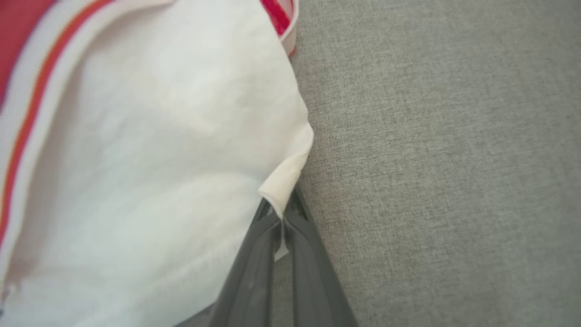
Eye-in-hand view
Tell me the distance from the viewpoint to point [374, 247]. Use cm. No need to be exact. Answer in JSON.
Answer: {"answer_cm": 9}
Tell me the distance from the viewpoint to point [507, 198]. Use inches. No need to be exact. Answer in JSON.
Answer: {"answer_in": 4}
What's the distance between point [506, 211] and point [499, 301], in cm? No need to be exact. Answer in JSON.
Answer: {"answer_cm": 4}
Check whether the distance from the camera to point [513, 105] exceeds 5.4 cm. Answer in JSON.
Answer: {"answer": true}
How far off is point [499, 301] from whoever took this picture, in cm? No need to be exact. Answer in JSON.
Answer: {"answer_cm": 8}
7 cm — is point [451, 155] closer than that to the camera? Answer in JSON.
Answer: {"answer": false}
